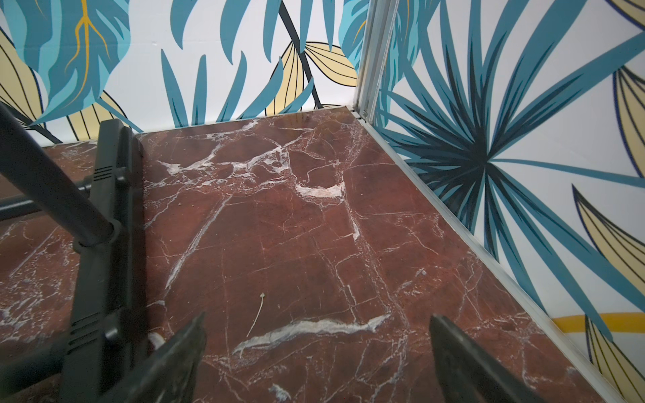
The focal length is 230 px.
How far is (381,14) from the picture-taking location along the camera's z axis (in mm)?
376

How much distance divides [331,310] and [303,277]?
1.52 inches

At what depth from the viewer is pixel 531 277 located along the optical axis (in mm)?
263

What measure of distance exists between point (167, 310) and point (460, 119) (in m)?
0.387

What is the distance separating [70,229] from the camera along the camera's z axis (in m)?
0.170

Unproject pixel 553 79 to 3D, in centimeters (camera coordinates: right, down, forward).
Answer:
(21.8, -10.3, 20.9)

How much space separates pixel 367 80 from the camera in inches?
17.56

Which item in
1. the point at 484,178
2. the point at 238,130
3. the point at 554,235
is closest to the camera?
the point at 554,235

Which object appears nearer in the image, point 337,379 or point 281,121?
point 337,379

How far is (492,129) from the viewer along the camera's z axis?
268 mm

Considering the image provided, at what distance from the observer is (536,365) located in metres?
0.182

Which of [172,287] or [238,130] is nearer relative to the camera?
[172,287]

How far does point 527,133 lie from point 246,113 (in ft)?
1.362

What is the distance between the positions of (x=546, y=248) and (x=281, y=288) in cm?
28.3

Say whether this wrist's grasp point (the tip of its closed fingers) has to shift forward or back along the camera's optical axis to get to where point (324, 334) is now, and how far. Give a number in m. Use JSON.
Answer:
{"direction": "forward", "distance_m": 0.092}

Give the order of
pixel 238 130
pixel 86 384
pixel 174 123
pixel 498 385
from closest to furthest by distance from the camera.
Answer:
pixel 498 385, pixel 86 384, pixel 238 130, pixel 174 123

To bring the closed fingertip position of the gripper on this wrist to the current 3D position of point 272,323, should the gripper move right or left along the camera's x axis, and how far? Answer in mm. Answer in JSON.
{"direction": "left", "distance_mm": 38}

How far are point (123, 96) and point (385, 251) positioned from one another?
0.434m

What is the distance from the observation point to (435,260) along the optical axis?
239 millimetres

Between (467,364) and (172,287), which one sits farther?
(172,287)

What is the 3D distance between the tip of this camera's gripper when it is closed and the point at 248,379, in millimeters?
113

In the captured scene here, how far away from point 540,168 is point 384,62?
30.0 cm

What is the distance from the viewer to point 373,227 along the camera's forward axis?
262 mm

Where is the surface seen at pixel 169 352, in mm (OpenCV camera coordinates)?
(-48, 47, 74)

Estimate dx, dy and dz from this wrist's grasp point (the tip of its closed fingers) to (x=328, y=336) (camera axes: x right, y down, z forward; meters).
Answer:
(0.009, 0.055, 0.092)

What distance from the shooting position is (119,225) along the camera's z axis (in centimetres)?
19.7

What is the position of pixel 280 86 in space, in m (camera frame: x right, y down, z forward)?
(-0.067, -0.194, 0.421)
